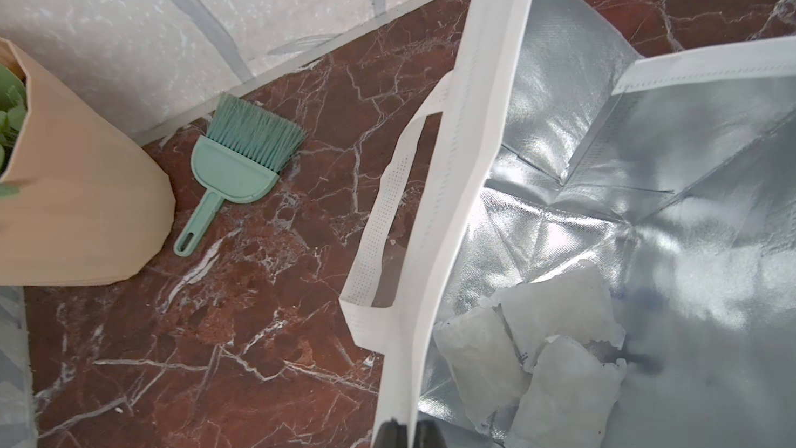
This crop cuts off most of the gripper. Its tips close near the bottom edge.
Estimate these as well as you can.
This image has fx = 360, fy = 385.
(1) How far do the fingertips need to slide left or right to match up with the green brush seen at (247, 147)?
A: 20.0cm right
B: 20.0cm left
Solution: B
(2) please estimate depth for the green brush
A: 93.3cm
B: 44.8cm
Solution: B
